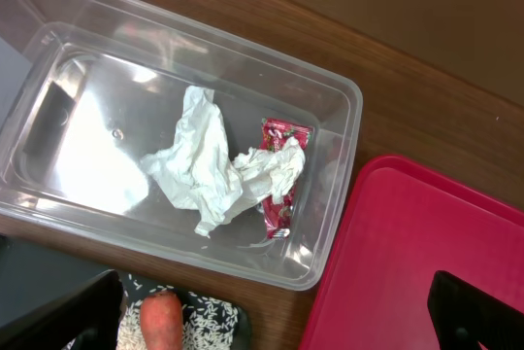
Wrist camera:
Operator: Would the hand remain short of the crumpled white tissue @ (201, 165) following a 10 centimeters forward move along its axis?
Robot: yes
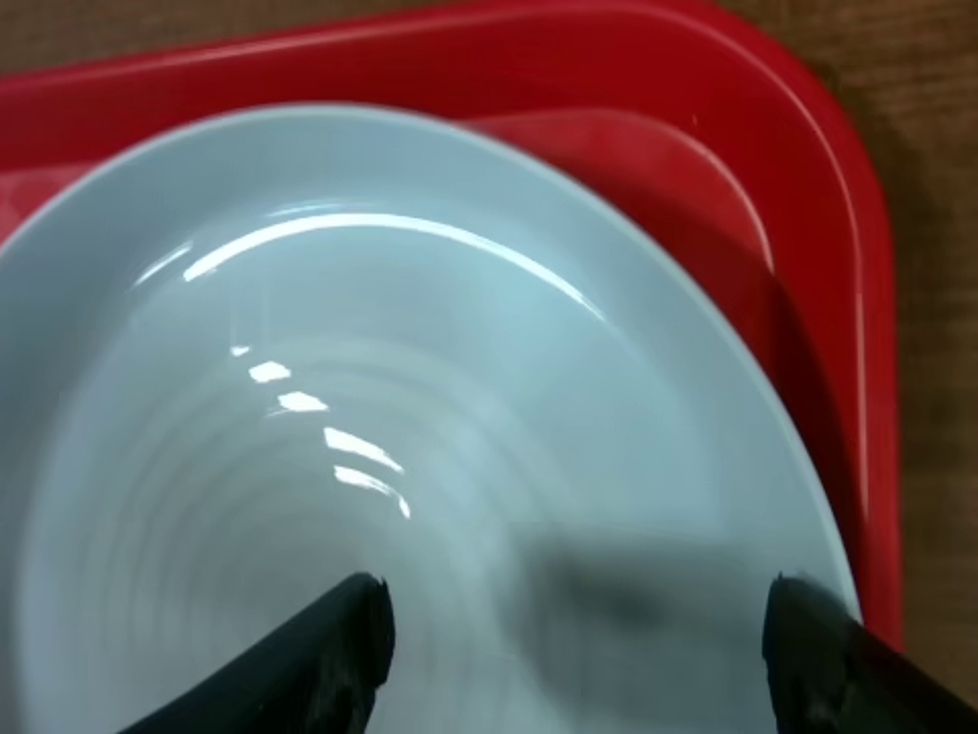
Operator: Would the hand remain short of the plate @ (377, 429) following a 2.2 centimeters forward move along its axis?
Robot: yes
